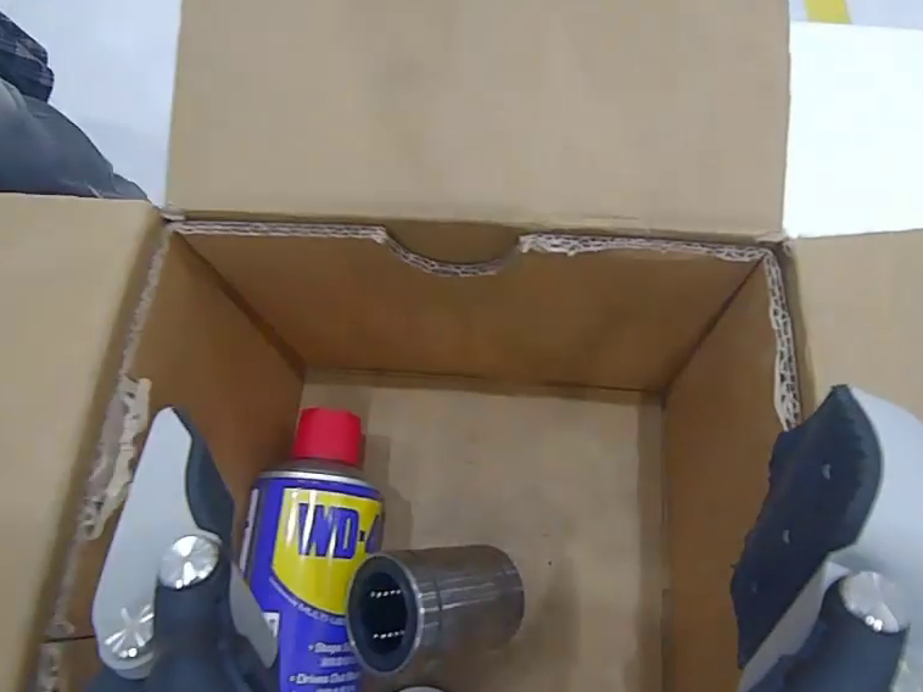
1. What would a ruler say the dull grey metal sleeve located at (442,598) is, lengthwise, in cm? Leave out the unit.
8.4
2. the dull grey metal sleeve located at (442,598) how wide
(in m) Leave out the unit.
0.046
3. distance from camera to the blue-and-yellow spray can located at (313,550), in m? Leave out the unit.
0.254
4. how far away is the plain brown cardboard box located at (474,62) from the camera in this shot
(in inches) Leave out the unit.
8.1
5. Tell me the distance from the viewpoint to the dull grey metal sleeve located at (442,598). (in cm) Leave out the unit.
23.9
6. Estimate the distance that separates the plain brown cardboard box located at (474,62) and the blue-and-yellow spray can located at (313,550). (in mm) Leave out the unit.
210
